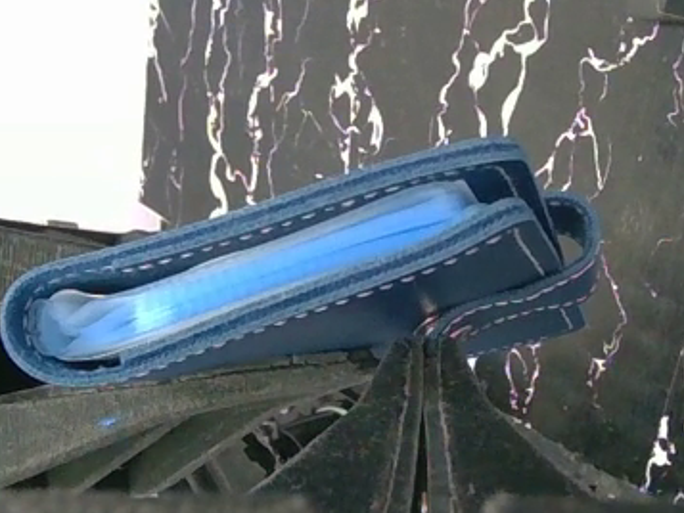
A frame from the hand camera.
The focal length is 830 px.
what is distance of the point at 405,408 to the camera
Answer in a sentence.
Its depth is about 4.2in.
what is distance of the point at 564,161 to the camera
Answer in a sentence.
Its depth is about 16.6in.
what is distance of the point at 46,307 to the camera
Answer in a sentence.
Its depth is about 4.8in.
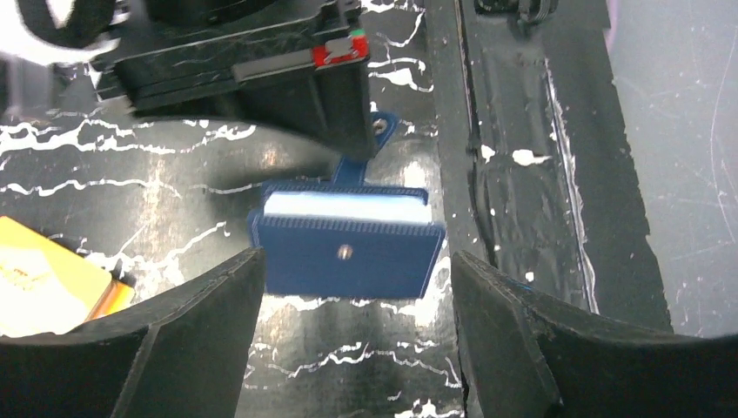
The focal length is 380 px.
what is distance of the point at 360,33 to the camera
Answer in a sentence.
Its depth is about 5.3in.
what is distance of the point at 341,43 to the camera
Answer in a sentence.
Its depth is about 5.2in.
what is distance of the point at 569,285 to the camera
Answer in a sentence.
Its depth is about 10.5in.
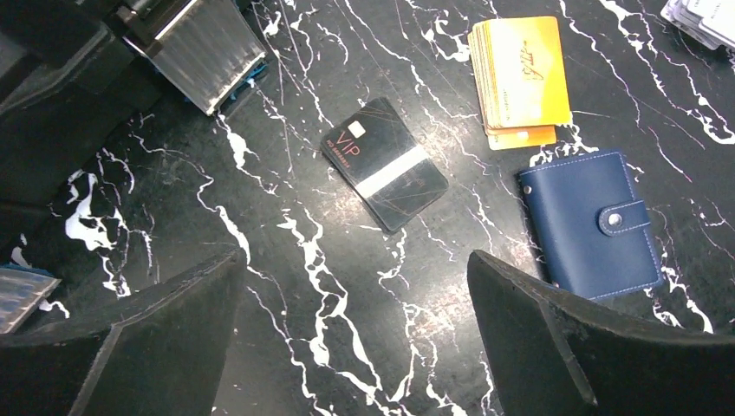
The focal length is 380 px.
what is distance of the point at 540,29 to the camera
Answer in a sentence.
Its depth is about 11.2in.
what is distance of the point at 569,32 to the camera
Answer in a sentence.
Its depth is about 11.9in.
what is distance of the point at 644,36 to the camera
Answer in a sentence.
Its depth is about 12.0in.
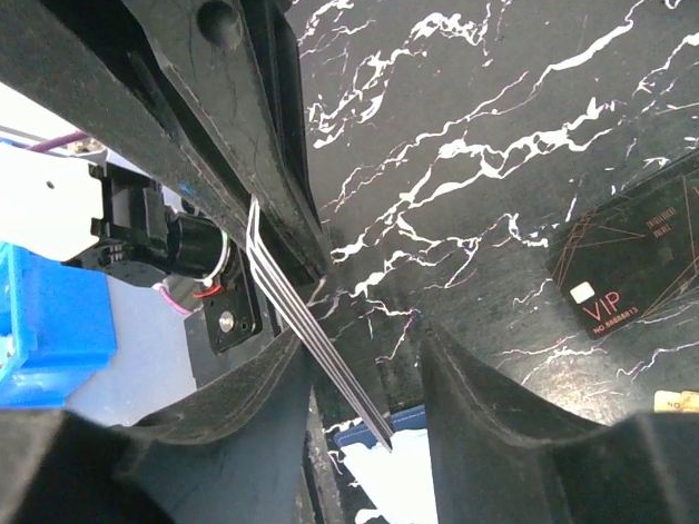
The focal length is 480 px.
what is distance of the point at 367,238 to the camera
Answer in a sentence.
Its depth is about 15.0in.
what is distance of the point at 483,58 to the camera
Answer in a sentence.
Its depth is about 13.2in.
what is distance of the point at 485,176 to the camera
Answer in a sentence.
Its depth is about 12.7in.
